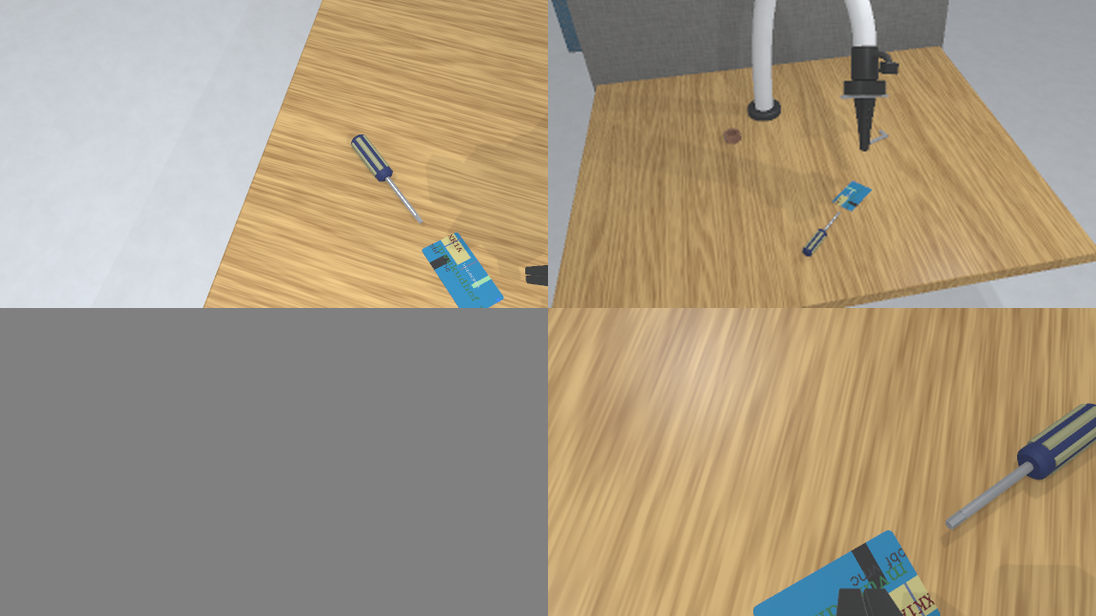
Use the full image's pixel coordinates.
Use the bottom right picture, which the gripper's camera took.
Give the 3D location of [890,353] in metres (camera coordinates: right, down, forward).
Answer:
(0.043, -0.068, 0.340)

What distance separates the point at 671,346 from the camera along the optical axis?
0.998 ft

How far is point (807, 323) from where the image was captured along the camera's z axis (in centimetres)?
33.2

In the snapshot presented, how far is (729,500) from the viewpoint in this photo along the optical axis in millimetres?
284

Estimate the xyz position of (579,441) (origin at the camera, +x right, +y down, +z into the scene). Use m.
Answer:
(-0.121, -0.010, 0.275)

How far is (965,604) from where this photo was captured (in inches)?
11.73

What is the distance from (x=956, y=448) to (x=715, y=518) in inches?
5.85

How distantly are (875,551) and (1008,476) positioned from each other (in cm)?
9.1

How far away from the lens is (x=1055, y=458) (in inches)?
12.50

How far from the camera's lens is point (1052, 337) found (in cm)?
37.9

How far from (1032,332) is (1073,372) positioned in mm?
40

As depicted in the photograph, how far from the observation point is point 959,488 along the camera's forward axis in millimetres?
321

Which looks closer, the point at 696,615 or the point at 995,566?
the point at 696,615

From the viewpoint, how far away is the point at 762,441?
299mm
